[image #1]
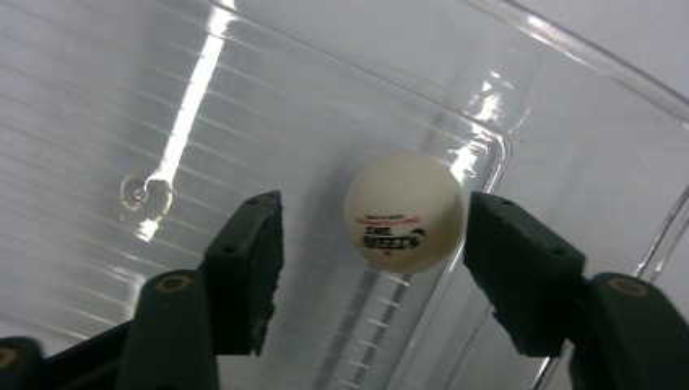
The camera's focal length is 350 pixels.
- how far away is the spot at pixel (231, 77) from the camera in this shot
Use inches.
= 5.3
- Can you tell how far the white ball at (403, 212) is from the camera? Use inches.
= 3.8
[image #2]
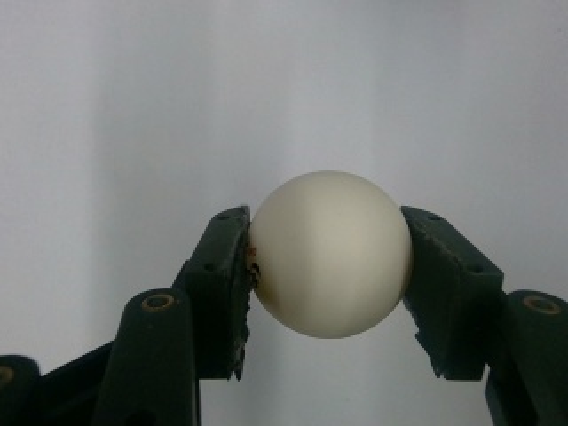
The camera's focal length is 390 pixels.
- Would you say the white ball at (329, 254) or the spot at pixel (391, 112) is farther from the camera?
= spot at pixel (391, 112)
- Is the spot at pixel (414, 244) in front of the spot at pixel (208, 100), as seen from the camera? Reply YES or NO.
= YES
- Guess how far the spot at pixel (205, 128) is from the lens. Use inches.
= 9.4
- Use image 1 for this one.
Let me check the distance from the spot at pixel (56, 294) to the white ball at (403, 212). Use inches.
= 6.0
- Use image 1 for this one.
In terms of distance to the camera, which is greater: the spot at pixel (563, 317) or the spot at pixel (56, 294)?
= spot at pixel (56, 294)
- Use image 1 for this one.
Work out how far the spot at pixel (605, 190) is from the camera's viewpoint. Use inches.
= 6.0
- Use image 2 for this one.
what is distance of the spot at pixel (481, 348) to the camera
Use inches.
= 2.5
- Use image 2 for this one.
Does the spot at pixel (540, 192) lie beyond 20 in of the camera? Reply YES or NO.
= NO
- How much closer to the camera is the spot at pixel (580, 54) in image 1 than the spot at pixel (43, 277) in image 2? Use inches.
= 4.4
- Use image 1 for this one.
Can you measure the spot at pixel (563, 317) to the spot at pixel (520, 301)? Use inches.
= 0.3
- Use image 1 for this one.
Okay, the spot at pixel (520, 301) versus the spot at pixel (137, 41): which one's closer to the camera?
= spot at pixel (520, 301)
